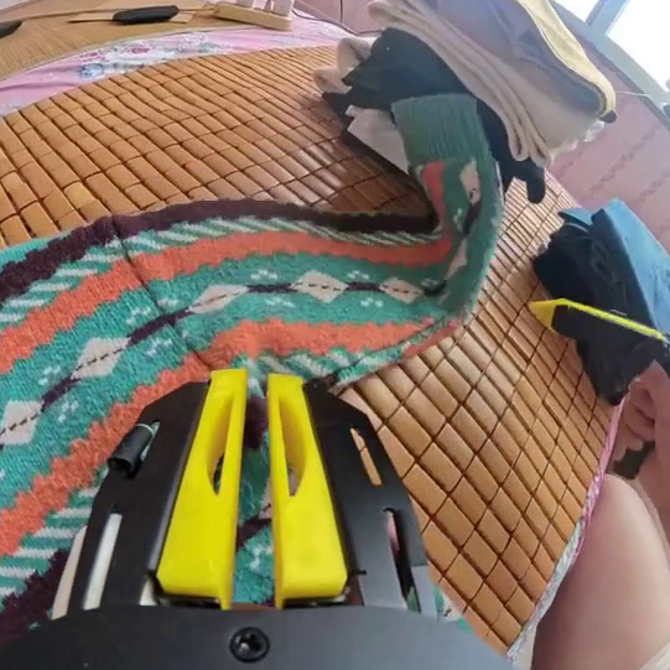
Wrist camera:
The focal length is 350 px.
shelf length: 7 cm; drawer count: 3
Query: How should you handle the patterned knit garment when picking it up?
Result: Pinch it gently, without snagging the knit.
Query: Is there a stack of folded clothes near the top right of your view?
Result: Yes, there is.
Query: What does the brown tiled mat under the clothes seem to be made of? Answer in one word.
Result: Bamboo
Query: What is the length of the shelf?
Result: The shelf is 7 cm long.
Query: How far back is the bamboo mat located at <161, 124> relative to the teal sweater located at <36, 385>, as seen by the camera? No need to be exact. Spell it out.
Result: Eight inches
Query: Find the depth of the surface at <182, 63>. No need to be exact. Spell it out.
Result: Nineteen inches
Query: camera to the surface at <264, 125> distance pls
No need to be exact. Spell it out.
Result: Seventeen inches
